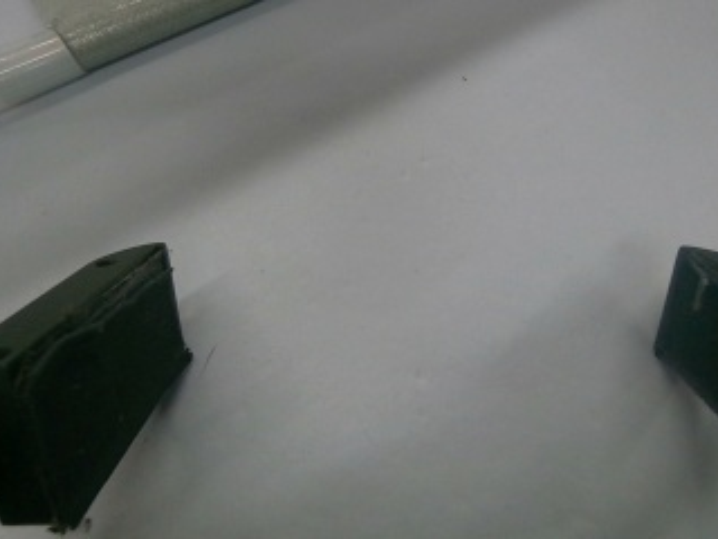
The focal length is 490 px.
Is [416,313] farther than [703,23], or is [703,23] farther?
[703,23]

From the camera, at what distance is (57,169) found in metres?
0.115

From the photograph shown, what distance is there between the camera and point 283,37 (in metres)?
0.129

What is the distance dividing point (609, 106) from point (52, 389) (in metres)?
0.128

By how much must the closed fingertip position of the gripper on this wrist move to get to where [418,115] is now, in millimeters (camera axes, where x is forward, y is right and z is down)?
(6, -2, -45)

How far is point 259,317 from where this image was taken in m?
0.100

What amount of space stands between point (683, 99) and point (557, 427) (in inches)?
3.57

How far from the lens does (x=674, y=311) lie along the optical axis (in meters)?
0.073

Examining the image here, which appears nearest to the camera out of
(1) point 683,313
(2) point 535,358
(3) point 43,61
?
(1) point 683,313

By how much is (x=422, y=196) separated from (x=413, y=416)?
0.048 meters

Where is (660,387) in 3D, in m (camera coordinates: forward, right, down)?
(0.091, 0.059, 0.023)

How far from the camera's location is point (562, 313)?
0.321 feet

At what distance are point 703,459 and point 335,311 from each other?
7.5cm

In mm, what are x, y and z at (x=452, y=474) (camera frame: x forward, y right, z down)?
(87, 17, 37)

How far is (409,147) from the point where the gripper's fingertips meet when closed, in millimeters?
37

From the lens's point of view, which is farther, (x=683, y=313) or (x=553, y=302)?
(x=553, y=302)

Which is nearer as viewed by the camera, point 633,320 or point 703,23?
point 633,320

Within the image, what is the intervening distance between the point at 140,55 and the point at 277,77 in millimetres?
36

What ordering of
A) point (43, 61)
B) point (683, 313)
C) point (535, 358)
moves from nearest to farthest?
1. point (683, 313)
2. point (535, 358)
3. point (43, 61)

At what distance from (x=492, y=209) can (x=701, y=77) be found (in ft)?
0.234

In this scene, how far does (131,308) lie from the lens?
2.88 inches

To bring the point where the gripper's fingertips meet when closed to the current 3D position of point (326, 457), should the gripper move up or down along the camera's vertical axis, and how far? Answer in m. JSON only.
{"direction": "down", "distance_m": 0.027}

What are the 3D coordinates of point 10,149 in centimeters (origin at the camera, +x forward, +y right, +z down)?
(11.7, -8.1, -2.8)

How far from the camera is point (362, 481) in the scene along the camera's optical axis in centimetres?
8.7

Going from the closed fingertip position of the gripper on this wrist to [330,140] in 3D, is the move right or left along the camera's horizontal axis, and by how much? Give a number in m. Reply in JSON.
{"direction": "left", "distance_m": 0.023}

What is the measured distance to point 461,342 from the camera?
0.316 ft

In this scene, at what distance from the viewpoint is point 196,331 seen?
99mm
